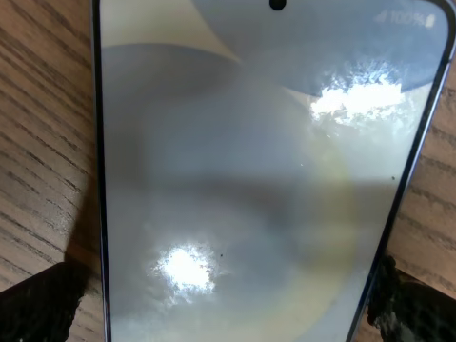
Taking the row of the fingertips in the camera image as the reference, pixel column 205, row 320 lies below it.
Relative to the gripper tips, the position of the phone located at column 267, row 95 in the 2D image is higher.
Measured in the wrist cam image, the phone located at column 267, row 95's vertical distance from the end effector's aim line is 6 centimetres up.
